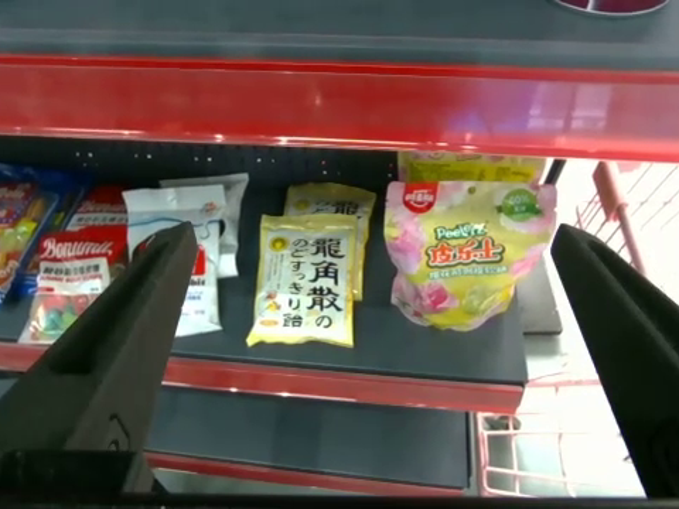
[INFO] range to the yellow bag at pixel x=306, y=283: 60 centimetres
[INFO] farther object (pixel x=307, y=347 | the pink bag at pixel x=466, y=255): pixel x=307, y=347
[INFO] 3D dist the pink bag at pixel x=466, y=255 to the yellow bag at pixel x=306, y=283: 21 centimetres
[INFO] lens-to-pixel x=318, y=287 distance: 60 centimetres
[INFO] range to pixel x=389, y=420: 92 centimetres
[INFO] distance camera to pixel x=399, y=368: 57 centimetres
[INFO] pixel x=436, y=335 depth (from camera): 60 centimetres
